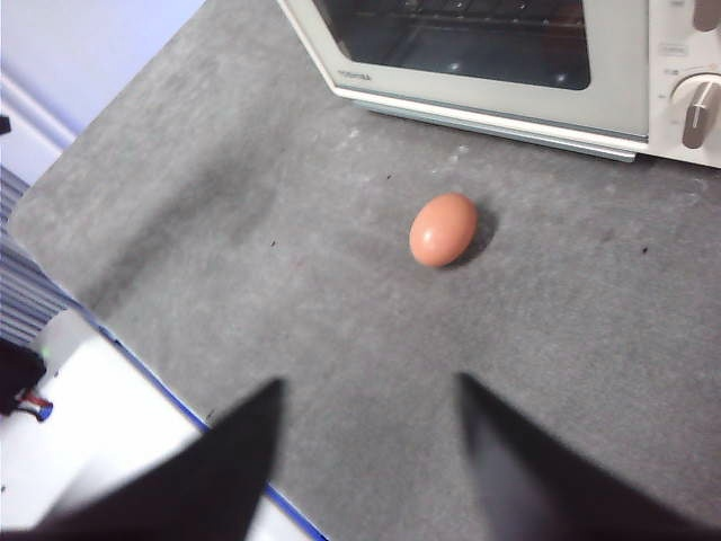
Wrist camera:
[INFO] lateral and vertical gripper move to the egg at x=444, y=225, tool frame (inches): right: 2.0; down: 1.1
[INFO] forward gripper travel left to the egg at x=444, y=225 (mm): 233
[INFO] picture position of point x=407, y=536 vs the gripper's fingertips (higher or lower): lower
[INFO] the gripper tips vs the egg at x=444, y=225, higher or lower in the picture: lower
